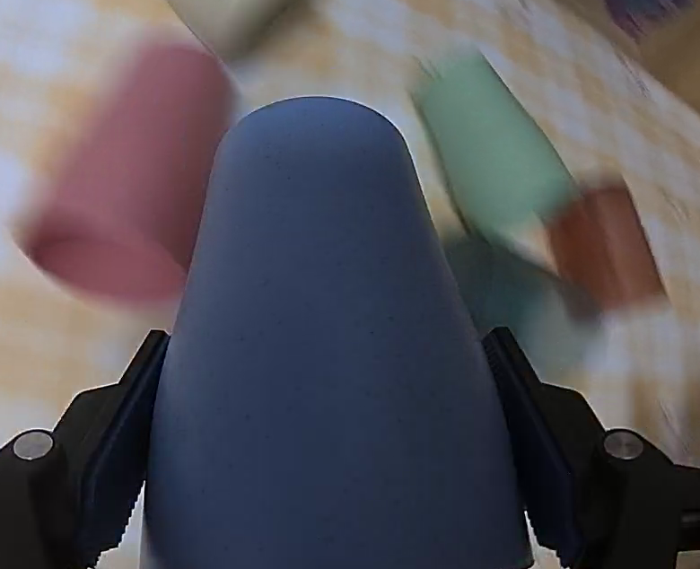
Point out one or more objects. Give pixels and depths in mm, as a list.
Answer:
- blue cup [330,358]: 81 mm
- pink cup [133,179]: 178 mm
- green cup [487,142]: 299 mm

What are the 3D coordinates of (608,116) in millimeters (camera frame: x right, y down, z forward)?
(266, -161, 499)

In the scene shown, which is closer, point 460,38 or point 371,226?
point 371,226

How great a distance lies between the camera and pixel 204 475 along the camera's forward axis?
0.252 ft

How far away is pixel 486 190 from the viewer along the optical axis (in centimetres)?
29.8

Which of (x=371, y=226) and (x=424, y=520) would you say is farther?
(x=371, y=226)

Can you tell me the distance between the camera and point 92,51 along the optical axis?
9.81 inches

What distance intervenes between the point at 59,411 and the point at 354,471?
18.2 centimetres

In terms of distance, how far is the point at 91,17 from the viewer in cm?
25.2

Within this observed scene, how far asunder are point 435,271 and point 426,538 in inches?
1.95

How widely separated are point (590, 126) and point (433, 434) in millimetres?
479

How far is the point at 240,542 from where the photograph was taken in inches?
2.79

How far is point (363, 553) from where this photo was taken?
0.069 m

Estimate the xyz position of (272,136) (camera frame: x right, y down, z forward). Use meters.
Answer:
(-0.017, -0.031, 0.115)

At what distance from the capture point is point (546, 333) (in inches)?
10.68

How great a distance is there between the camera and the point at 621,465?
7.2 cm

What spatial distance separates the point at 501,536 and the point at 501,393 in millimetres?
28

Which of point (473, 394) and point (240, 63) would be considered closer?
point (473, 394)
